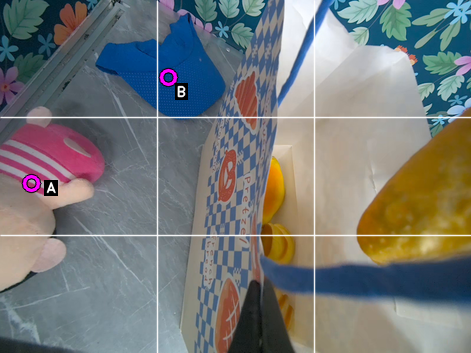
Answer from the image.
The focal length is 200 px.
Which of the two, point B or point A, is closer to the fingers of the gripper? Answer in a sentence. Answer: Of the two candidates, point B and point A, the one nearest the TCP is point A.
